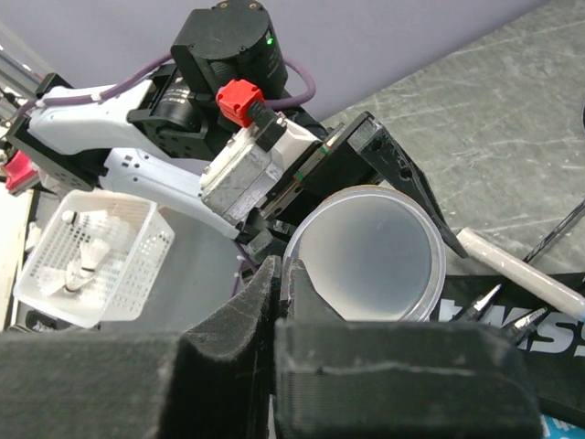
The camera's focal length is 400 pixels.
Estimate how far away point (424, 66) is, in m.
0.768
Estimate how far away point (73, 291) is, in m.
0.882
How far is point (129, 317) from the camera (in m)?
0.751
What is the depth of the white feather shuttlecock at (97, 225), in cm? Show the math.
Actual size ≈ 6.3 cm
Edges: (92, 237), (106, 211)
Apparent size = √((106 - 92)² + (237 - 211)²) = 30 px
Distance = focal length × actual size / apparent size = 400 × 6.3 / 30 = 84.0 cm
